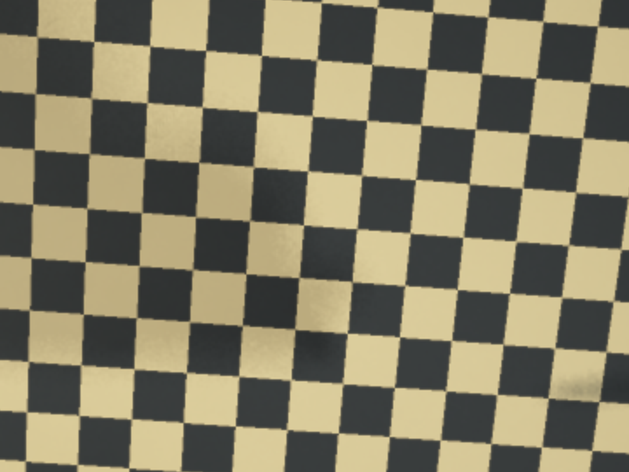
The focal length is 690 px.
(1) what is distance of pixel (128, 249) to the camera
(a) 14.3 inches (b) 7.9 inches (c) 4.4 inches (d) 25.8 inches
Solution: (b) 7.9 inches
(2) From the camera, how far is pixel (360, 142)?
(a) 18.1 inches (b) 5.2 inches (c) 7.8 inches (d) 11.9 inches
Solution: (c) 7.8 inches
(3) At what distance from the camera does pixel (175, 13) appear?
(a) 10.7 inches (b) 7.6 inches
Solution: (b) 7.6 inches
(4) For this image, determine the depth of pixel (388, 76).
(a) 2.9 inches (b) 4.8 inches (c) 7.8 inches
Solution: (c) 7.8 inches
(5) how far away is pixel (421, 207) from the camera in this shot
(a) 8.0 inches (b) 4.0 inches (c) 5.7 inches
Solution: (a) 8.0 inches
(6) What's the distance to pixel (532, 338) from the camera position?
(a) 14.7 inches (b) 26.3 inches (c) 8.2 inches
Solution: (c) 8.2 inches
